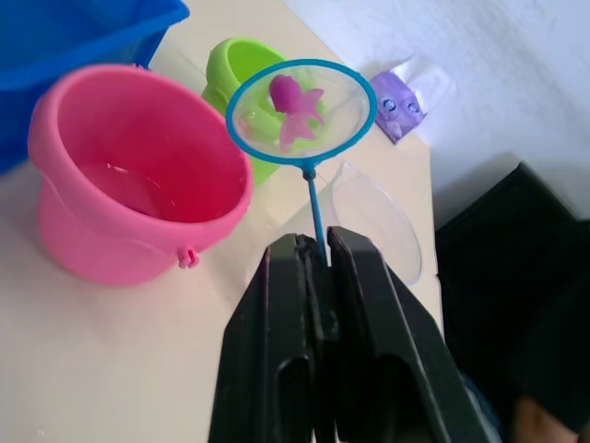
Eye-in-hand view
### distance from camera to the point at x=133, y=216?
It's about 161 mm away.

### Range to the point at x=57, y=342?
Approximately 198 mm.

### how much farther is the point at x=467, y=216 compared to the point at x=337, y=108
664 mm, approximately.

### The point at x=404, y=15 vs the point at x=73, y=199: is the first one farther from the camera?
Yes

